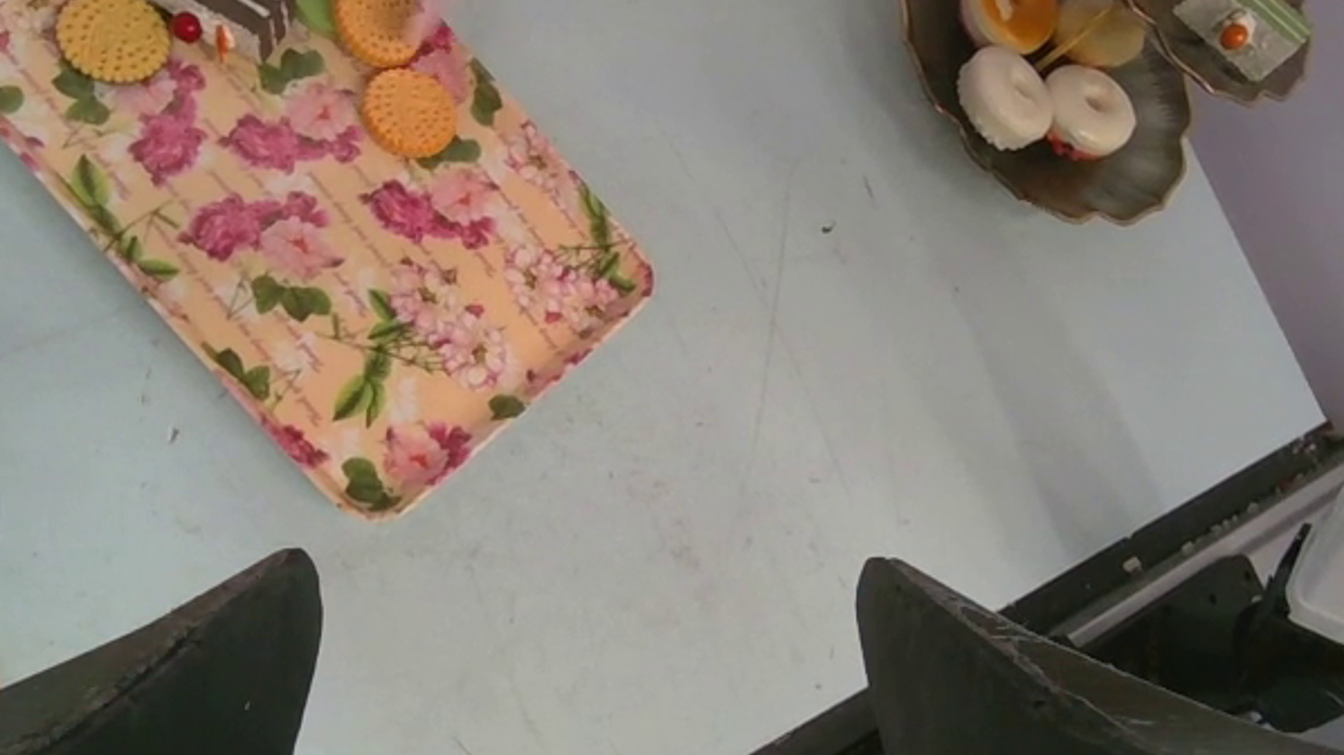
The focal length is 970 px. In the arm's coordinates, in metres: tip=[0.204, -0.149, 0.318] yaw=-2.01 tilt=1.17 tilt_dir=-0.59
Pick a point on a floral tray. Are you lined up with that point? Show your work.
Floral tray: at (392, 290)
Where the gripper would land if lowered straight down: (347, 671)
Offset right in the image ≈ 0.010 m
Offset up in the image ≈ 0.184 m
Image right, in the arm's axes = (cos(yaw), sin(yaw)) = (cos(-2.01), sin(-2.01)) = (-0.425, -0.905)
Image up, in the arm's axes = (-sin(yaw), cos(yaw)) = (0.905, -0.425)
Move = offset right × image right + offset up × image up = 0.010 × (-0.425, -0.905) + 0.184 × (0.905, -0.425) = (0.162, -0.087) m
Goal = tip + move = (0.204, -0.149) + (0.162, -0.087) = (0.366, -0.236) m
Length of the move = √(0.162² + (-0.087)²) = 0.184 m
Lined up (within 0.02 m)? 0.184 ≥ 0.02, so no
